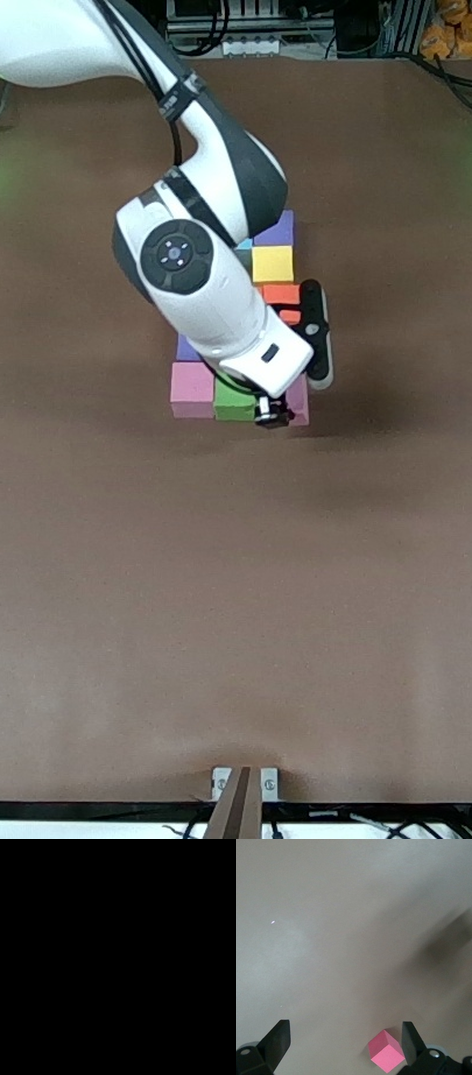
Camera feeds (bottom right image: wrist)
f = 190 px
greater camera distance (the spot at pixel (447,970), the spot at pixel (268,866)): the spot at pixel (447,970)
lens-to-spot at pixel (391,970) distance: 46.4 centimeters
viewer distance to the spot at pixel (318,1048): 50.0 centimeters
